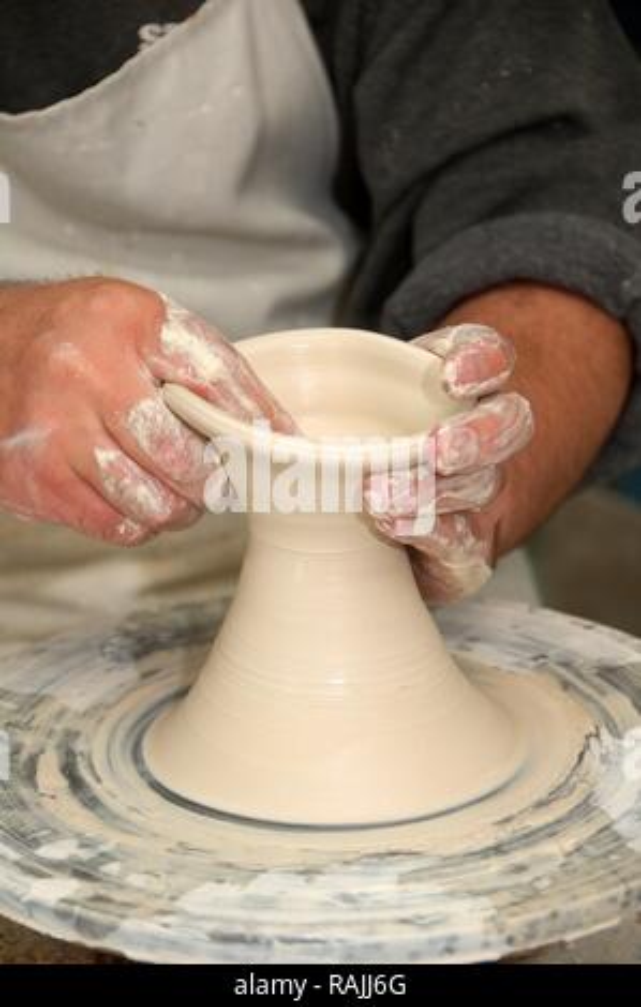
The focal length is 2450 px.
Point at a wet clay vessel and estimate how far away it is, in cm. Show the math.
Location: (333, 622)
Endpoints: (324, 331), (337, 823)
Span in pixels = √((337 - 324)² + (823 - 331)²) = 492 px
True span ≈ 23.0 cm
Depth = focal length × true span / span in pixels = 2450 × 23.0 / 492 = 114.5 cm
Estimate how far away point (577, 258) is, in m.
1.374
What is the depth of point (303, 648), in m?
1.140
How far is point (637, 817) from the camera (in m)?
1.096
